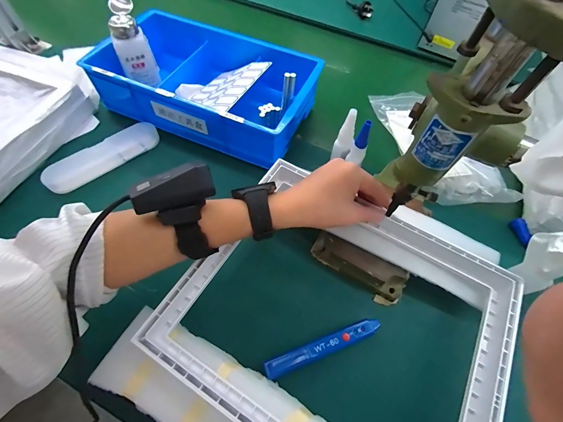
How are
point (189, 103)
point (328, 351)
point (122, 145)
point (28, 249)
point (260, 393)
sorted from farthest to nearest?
1. point (122, 145)
2. point (189, 103)
3. point (328, 351)
4. point (260, 393)
5. point (28, 249)

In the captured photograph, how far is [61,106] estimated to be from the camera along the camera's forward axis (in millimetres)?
452

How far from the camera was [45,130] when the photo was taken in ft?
1.43

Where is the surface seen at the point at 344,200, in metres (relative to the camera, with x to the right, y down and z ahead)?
(0.068, -0.012, 0.301)

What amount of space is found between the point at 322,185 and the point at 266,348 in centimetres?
22.4

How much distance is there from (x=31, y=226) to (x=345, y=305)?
1.133 ft

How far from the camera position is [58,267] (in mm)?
224

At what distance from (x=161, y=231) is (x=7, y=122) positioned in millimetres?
389

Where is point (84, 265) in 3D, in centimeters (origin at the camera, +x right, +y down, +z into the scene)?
(-16.5, 4.6, 23.7)

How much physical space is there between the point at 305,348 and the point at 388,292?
0.13 m

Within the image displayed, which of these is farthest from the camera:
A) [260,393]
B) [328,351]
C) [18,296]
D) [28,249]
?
[328,351]

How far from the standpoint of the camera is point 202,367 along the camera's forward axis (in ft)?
0.92

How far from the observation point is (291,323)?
0.38 m

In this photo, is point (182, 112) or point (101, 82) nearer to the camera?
point (182, 112)

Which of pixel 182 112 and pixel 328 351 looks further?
pixel 182 112

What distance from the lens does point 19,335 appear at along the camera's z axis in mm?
203

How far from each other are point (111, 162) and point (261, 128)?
0.25 m

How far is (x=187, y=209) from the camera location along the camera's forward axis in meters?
0.26

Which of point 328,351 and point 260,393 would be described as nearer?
point 260,393

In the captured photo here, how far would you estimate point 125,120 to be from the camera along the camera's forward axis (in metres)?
0.53

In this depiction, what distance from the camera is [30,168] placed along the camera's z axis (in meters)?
0.43

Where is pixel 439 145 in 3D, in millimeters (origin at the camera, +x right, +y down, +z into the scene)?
(128, -53, 227)

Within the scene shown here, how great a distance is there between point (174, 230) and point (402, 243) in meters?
0.27
